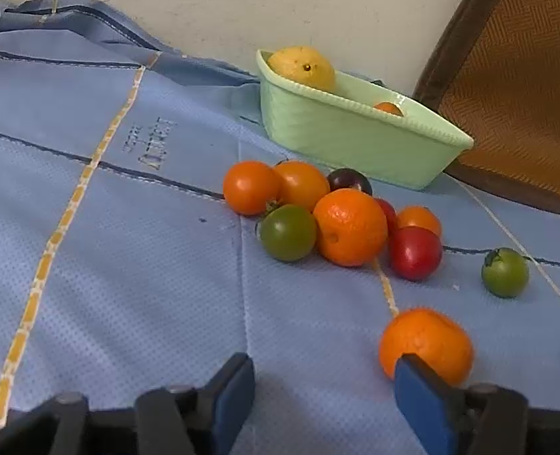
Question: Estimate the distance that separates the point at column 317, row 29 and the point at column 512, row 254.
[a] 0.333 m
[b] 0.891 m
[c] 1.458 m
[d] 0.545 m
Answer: [a]

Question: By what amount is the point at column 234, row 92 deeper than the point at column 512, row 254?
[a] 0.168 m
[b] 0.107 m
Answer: [a]

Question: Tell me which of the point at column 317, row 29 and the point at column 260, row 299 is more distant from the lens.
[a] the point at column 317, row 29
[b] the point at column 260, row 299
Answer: [a]

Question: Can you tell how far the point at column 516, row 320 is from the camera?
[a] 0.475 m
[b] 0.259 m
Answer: [b]

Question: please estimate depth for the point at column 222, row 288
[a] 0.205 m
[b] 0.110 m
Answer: [a]

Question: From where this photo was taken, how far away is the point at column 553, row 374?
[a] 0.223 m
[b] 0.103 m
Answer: [a]

